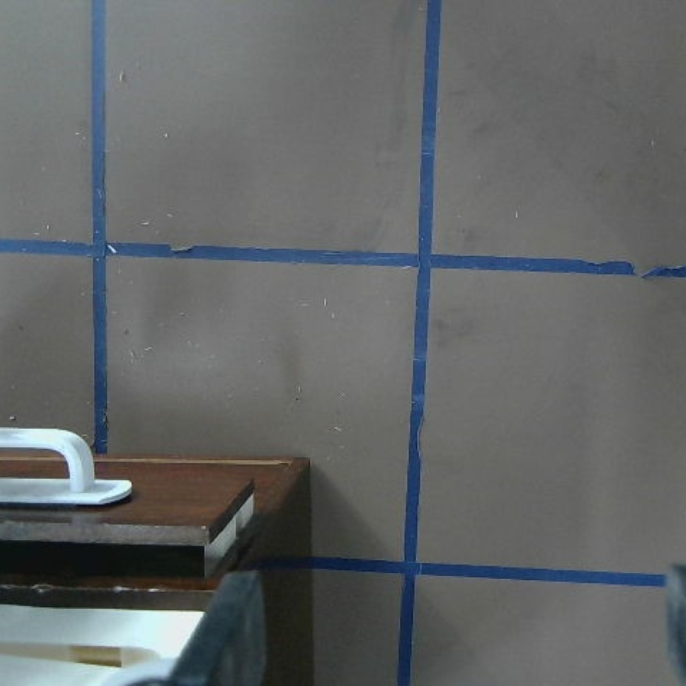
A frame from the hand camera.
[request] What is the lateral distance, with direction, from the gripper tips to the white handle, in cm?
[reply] left by 21.1 cm
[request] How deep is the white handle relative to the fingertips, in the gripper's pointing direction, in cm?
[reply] 21.2 cm
